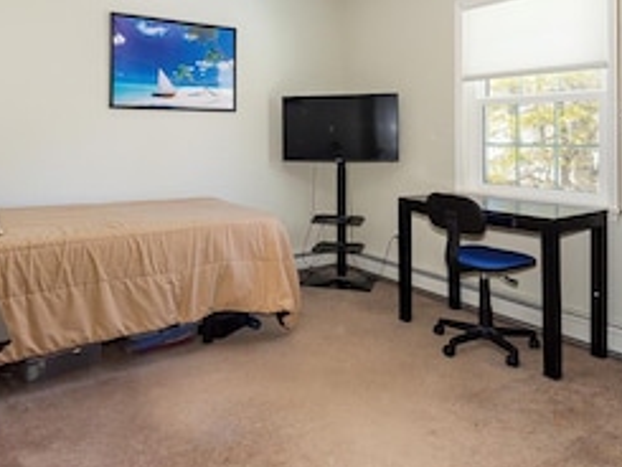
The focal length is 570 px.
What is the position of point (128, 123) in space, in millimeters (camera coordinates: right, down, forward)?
(-1381, -846, 4080)

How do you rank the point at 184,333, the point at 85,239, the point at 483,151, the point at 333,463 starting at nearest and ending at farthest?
the point at 333,463
the point at 85,239
the point at 184,333
the point at 483,151

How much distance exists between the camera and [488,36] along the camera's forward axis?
386cm

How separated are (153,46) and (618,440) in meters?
3.62

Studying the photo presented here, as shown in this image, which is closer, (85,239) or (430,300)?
(85,239)

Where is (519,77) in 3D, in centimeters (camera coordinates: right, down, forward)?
(134, -105, 375)

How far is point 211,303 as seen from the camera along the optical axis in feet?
10.6

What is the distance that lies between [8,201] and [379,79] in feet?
9.85

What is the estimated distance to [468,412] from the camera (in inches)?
105

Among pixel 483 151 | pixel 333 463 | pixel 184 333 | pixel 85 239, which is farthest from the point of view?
pixel 483 151

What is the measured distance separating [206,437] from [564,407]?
5.20 ft

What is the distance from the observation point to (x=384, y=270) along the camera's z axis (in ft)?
16.0

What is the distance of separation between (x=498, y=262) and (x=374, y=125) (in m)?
1.72

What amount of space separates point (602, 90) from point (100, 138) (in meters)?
3.26

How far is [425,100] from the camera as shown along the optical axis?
4.36 meters

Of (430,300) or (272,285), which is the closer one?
(272,285)

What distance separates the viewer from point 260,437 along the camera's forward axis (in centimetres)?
239

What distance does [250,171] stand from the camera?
15.5 feet

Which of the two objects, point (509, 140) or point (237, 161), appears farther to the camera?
point (237, 161)

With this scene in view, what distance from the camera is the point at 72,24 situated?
12.2 feet

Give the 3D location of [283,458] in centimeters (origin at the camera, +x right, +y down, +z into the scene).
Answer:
(-12, 83, 226)

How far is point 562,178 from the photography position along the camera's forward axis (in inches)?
142

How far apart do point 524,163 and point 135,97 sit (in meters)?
2.76
